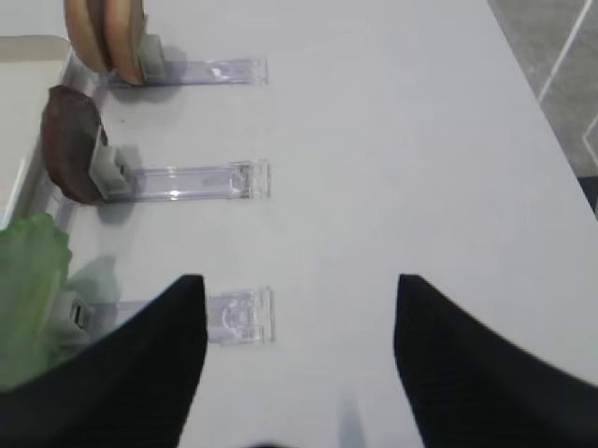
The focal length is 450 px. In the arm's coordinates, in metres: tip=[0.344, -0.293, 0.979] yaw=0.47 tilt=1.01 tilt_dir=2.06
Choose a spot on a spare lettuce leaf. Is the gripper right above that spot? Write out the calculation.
Spare lettuce leaf: pixel (28, 290)
Where the gripper would land: (305, 441)
Gap right in the image ≈ -0.159 m
Gap up in the image ≈ 0.066 m
Image right, in the arm's axes = (cos(yaw), sin(yaw)) = (cos(0.47), sin(0.47)) = (0.892, 0.453)
Image up, in the arm's axes = (-sin(yaw), cos(yaw)) = (-0.453, 0.892)
Move = gap right × image right + gap up × image up = -0.159 × (0.892, 0.453) + 0.066 × (-0.453, 0.892) = (-0.172, -0.013) m
New position = tip + move = (0.344, -0.293) + (-0.172, -0.013) = (0.172, -0.306) m
Distance to move = √((-0.172)² + (-0.013)²) = 0.172 m
Lined up (within 0.02 m)? 0.172 ≥ 0.02, so no
